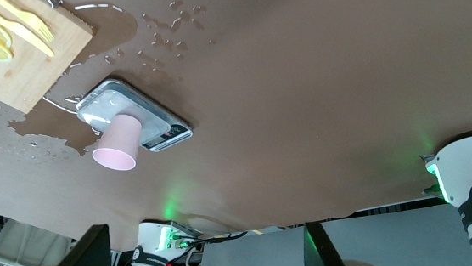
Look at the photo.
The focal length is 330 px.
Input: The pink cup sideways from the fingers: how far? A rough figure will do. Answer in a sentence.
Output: The TCP must translate sideways to align with the pink cup, by 0.17 m left.
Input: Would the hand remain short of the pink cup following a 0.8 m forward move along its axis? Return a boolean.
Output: false
